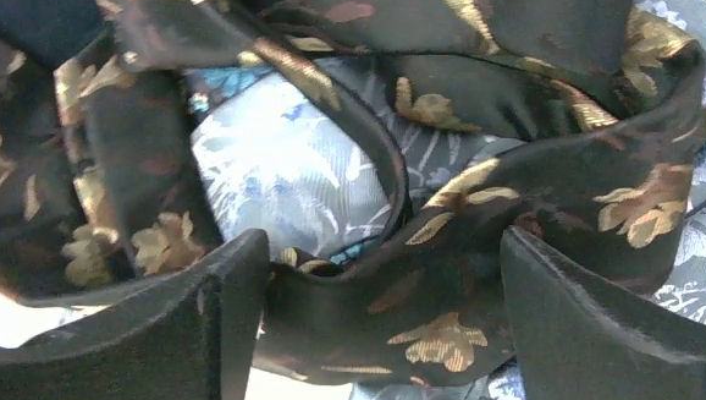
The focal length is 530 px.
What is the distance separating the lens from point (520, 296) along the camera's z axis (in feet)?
0.405

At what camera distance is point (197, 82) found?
20.1 centimetres

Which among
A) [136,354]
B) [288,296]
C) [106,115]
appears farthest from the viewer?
[106,115]

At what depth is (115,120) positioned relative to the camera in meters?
0.192

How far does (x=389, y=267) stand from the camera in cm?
13.0

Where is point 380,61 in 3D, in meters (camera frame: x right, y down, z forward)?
(0.008, -0.041, 0.155)

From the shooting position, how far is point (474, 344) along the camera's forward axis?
144 millimetres

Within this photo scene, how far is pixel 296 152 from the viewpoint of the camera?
17.5 centimetres

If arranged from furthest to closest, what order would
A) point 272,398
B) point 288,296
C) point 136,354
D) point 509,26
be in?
point 272,398
point 288,296
point 509,26
point 136,354

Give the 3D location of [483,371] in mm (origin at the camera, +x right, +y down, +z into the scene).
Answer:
(37, 48, 149)

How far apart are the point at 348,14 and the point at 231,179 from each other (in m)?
0.073

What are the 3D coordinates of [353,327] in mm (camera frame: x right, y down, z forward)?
(0, 33, 139)

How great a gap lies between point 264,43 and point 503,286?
92mm

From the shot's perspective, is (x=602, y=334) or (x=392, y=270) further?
(x=392, y=270)

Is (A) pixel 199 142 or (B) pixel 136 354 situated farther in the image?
(A) pixel 199 142

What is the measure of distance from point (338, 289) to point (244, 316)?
24 millimetres

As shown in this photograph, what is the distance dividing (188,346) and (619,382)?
0.067 metres

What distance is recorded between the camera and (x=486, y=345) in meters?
0.145

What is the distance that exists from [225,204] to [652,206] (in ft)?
0.447

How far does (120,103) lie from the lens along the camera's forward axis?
19.2cm

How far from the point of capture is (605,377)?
7.5cm

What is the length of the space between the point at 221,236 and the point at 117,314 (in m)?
0.109

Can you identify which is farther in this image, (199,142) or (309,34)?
(199,142)
